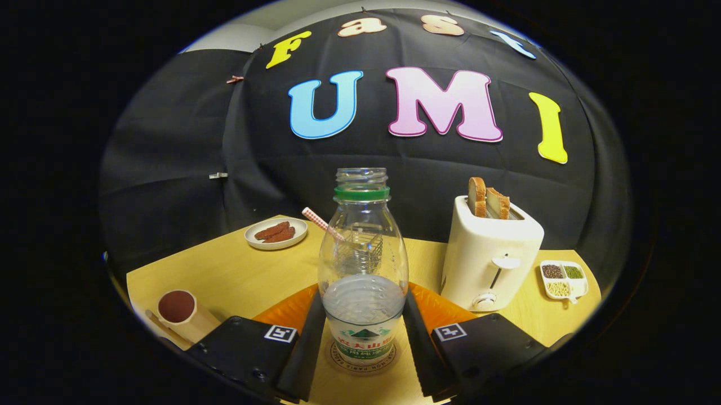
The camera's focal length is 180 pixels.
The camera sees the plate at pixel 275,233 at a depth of 0.50 meters.
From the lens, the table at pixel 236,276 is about 0.30 meters away.
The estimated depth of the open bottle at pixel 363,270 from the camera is 0.10 meters.
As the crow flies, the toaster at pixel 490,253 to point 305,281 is 0.30 meters.
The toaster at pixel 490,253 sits 0.16 meters from the camera.
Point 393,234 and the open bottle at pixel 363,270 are 0.03 meters apart.
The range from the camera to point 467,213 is 0.22 meters.
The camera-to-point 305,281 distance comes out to 0.30 meters.
